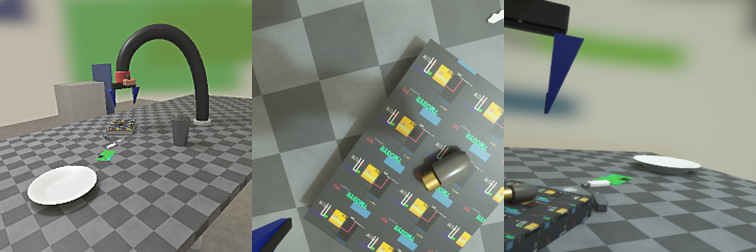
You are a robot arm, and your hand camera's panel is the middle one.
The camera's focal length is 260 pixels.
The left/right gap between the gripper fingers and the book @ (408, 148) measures 2 millimetres right.
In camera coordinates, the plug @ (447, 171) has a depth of 195 millimetres.
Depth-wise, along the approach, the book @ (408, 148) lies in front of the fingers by 101 millimetres.
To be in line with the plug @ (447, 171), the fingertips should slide 32 millimetres right.
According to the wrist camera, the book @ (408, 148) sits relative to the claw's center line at 10 millimetres up.
